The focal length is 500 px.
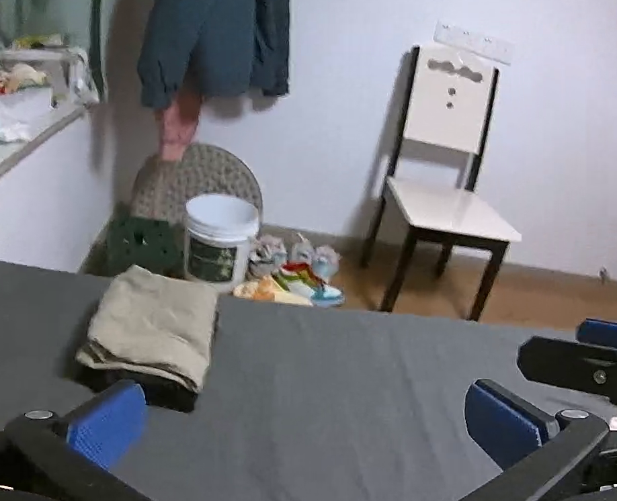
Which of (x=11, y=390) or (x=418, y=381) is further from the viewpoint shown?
(x=418, y=381)

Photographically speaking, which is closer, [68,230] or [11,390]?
[11,390]

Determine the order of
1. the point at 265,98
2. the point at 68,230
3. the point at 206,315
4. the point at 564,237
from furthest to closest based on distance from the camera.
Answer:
the point at 564,237
the point at 265,98
the point at 68,230
the point at 206,315

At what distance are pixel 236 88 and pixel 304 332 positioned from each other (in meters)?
0.883

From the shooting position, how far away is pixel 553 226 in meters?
2.179

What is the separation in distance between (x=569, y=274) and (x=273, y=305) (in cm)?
201.0

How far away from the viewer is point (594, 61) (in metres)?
1.845

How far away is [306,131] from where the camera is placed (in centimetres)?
189.4

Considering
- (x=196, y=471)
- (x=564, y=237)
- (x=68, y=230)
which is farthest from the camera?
(x=564, y=237)

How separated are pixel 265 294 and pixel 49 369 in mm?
1037

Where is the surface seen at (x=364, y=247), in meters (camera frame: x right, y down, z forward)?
(0.227, -0.012, 2.029)

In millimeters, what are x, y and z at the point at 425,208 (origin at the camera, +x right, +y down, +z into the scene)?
(399, -144, 1679)

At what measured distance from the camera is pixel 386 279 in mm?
2005

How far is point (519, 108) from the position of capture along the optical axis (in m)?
1.917

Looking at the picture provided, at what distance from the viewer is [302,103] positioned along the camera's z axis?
183.7 centimetres

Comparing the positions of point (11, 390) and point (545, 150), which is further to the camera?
point (545, 150)

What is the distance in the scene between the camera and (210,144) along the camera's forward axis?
1.880 metres

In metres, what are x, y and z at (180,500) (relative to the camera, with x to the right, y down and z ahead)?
(-0.145, 0.283, 0.506)

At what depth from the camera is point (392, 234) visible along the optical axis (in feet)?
6.923

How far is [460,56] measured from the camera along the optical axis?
5.838 feet

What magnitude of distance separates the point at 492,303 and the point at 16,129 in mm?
1865

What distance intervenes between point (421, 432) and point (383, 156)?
1.445m

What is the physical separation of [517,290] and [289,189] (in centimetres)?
114.1
